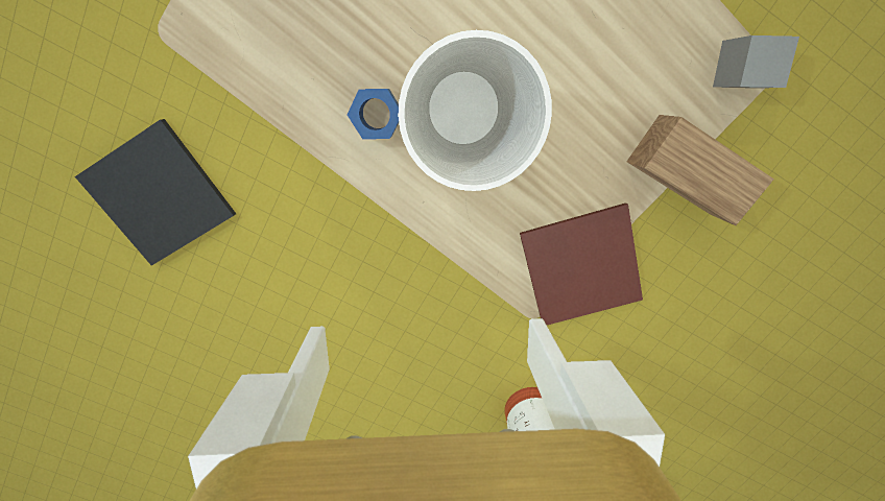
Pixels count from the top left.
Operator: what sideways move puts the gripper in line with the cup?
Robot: Right by 0.036 metres
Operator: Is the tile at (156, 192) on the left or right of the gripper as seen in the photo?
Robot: Left
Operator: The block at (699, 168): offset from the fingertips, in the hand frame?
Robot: Right by 0.184 metres, up by 0.051 metres, forward by 0.132 metres
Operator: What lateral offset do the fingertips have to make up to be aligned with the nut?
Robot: Left by 0.043 metres
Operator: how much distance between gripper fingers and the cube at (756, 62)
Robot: 0.273 metres
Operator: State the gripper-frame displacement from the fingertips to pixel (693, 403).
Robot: Right by 0.241 metres, down by 0.166 metres, forward by 0.169 metres
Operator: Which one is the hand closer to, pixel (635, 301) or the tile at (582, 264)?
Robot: The tile at (582, 264)
